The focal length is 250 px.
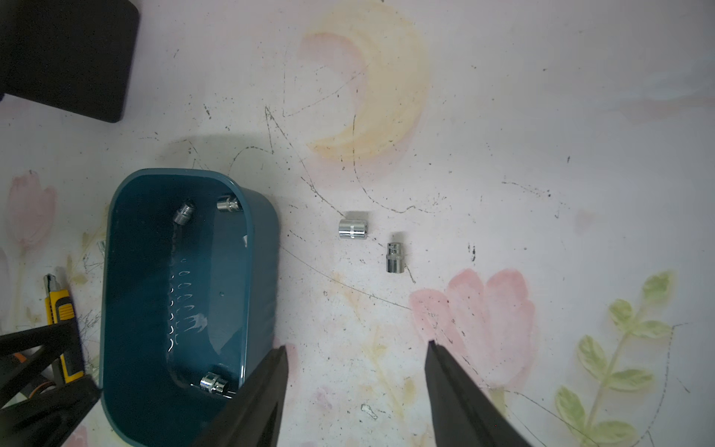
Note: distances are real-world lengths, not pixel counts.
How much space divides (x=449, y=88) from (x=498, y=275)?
0.17m

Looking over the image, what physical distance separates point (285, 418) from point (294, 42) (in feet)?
1.25

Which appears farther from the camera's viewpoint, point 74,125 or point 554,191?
point 74,125

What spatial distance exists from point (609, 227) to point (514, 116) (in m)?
0.11

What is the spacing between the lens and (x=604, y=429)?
202 millimetres

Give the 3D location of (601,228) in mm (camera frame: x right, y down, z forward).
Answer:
(202, 7, 204)

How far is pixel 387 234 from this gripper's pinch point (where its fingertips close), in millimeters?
159

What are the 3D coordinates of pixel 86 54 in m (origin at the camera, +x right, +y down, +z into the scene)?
(-0.300, -0.172, 0.280)

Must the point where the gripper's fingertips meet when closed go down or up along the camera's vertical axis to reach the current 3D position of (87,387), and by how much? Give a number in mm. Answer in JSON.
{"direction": "down", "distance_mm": 41}

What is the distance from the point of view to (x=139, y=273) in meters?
0.27

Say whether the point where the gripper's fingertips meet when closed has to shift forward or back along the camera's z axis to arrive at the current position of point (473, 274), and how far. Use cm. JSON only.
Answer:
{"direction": "forward", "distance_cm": 13.2}

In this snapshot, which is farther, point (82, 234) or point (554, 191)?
point (82, 234)

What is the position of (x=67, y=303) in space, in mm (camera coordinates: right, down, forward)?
(-396, 108, 346)

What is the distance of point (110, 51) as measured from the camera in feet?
0.99

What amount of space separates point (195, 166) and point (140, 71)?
5.82 inches

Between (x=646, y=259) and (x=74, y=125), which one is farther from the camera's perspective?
(x=74, y=125)

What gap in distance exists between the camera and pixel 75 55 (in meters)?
0.27

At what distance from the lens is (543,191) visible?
0.21 metres

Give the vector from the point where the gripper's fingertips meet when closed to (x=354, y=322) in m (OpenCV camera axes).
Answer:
(0.000, 0.047, 0.159)

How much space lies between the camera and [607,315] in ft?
0.66

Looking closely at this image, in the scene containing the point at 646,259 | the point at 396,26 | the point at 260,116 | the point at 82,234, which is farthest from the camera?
the point at 82,234

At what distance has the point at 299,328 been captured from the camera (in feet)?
0.88

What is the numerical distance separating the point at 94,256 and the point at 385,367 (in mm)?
408

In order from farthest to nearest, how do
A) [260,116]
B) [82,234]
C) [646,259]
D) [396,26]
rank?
[82,234], [260,116], [396,26], [646,259]

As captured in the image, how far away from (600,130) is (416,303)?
203mm

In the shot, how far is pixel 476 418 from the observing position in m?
0.06

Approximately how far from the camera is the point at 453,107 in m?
0.23
